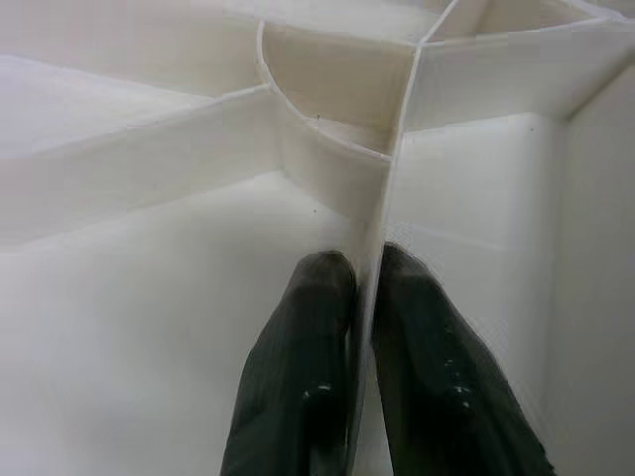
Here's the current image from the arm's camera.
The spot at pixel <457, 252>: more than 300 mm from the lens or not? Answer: No.
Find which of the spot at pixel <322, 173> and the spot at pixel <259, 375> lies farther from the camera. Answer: spot at pixel <322, 173>
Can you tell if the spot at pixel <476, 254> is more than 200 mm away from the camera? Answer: No.
